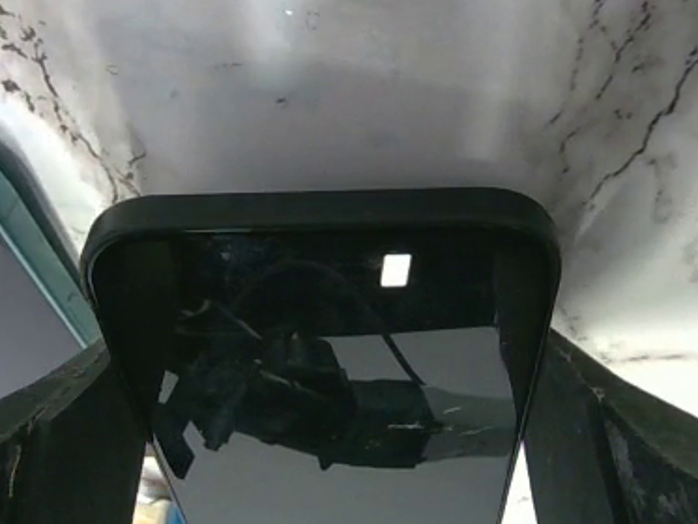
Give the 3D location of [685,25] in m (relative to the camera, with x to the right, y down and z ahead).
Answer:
(0.040, -0.028, 0.085)

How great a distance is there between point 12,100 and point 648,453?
0.349ft

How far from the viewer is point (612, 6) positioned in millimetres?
84

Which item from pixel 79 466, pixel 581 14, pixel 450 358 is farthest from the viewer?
pixel 450 358

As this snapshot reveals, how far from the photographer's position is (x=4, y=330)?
17.2 centimetres

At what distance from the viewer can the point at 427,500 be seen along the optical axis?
168mm

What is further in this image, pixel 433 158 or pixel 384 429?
pixel 384 429

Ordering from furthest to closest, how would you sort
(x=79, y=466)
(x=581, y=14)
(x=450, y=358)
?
1. (x=450, y=358)
2. (x=79, y=466)
3. (x=581, y=14)

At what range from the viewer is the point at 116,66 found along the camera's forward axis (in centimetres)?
10.8

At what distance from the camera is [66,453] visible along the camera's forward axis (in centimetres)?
10.6

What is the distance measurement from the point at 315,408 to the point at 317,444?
13mm

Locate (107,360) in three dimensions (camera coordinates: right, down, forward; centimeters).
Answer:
(-4.1, 1.7, 12.7)

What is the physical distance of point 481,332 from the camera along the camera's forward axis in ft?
0.412

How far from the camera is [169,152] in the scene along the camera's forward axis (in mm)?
122

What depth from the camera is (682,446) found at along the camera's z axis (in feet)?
0.269

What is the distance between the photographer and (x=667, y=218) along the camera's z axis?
0.113 metres

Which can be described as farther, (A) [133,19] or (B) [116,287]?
(B) [116,287]

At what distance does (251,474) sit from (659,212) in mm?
101

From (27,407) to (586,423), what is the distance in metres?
0.077

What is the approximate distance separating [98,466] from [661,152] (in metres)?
0.097

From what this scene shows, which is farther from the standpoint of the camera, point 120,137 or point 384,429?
point 384,429

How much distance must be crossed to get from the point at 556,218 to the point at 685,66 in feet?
0.113

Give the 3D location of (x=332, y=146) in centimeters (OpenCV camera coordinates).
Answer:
(-0.3, -1.8, 11.4)
